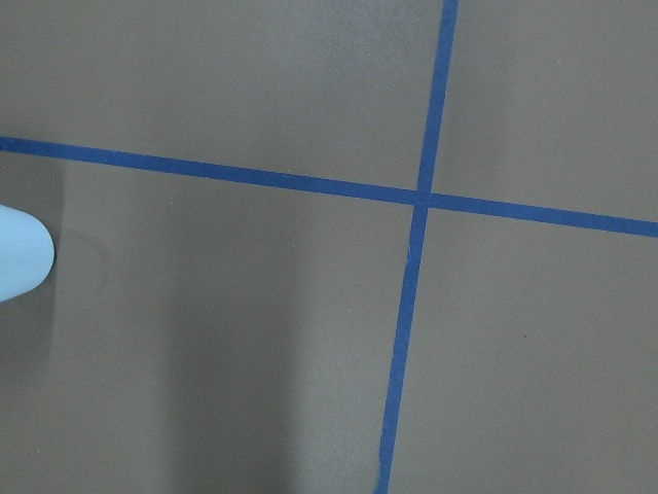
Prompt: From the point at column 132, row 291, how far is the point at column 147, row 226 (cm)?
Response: Somewhere around 4.7 centimetres.

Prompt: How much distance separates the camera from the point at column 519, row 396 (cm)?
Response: Approximately 32.9 centimetres.

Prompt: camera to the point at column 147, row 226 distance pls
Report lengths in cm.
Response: It's roughly 32.9 centimetres from the lens.

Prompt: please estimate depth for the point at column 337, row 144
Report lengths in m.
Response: It's roughly 0.324 metres from the lens.

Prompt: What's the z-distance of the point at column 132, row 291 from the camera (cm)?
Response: 33.0 centimetres from the camera.

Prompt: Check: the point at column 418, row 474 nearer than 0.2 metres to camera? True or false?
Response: false

